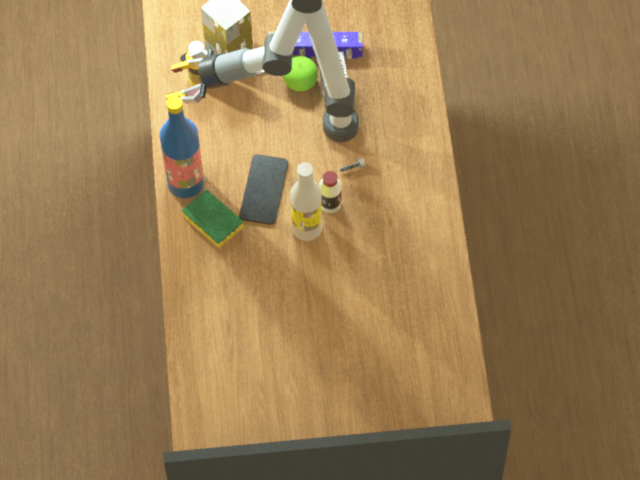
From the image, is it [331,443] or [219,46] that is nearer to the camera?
[331,443]

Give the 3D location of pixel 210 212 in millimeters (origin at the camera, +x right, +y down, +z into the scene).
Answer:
(-218, -55, 4052)

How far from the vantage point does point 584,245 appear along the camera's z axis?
16.358 feet

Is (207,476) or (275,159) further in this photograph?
(275,159)

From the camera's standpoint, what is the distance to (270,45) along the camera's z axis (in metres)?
3.880

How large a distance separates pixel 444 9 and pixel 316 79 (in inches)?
47.82

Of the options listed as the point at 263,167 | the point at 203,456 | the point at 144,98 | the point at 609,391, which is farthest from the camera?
the point at 144,98

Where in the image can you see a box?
[226, 26]

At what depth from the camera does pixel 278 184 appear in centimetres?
410.0

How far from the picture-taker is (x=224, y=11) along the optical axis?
4101mm

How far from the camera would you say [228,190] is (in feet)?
13.464

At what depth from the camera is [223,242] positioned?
4035mm

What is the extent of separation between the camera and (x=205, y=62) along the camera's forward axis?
3.971m

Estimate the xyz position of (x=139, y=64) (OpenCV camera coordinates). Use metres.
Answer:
(-0.467, -0.454, 5.254)

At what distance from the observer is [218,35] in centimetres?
412.9

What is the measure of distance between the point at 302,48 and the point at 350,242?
45.1 cm

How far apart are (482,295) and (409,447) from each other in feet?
4.157

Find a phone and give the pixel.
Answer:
(263, 189)

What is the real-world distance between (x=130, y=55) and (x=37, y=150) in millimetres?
362
